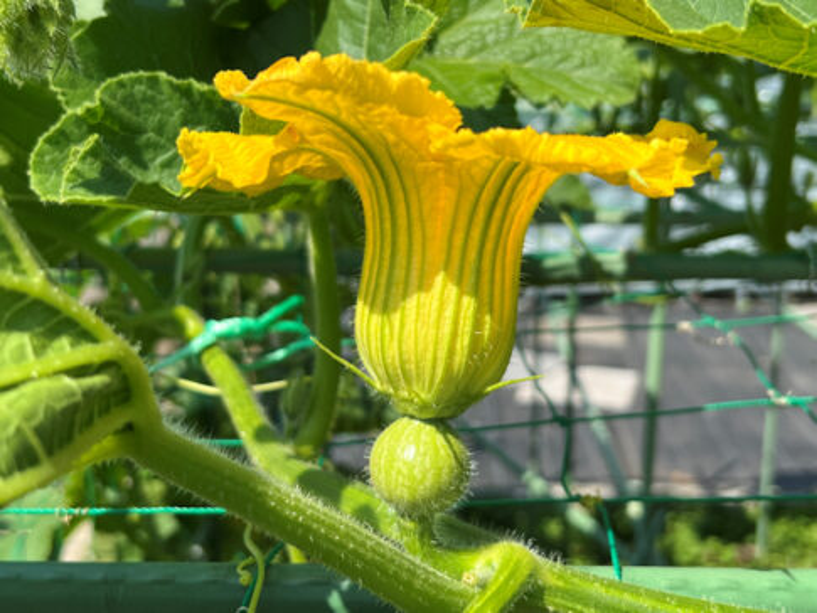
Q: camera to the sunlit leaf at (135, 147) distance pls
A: 46.9 centimetres
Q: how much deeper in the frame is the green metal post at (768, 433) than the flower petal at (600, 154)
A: 97.8 centimetres
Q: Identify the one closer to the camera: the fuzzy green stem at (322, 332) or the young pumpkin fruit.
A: The young pumpkin fruit
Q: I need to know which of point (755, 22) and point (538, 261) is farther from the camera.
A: Point (538, 261)
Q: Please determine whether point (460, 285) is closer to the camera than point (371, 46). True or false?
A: True
